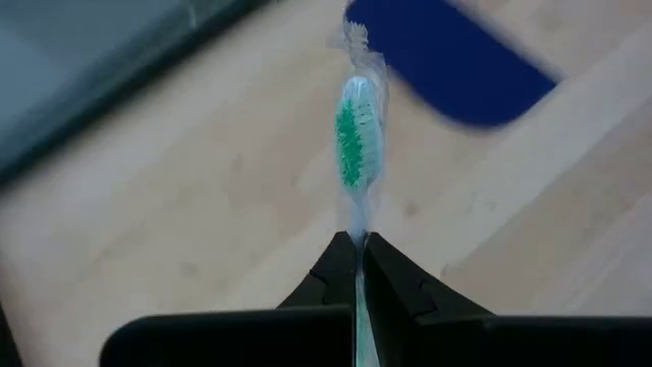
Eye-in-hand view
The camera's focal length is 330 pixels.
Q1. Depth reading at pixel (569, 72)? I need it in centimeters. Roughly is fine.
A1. About 27 centimeters

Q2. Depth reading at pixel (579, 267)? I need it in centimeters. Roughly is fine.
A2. About 23 centimeters

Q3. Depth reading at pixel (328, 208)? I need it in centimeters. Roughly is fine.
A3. About 26 centimeters

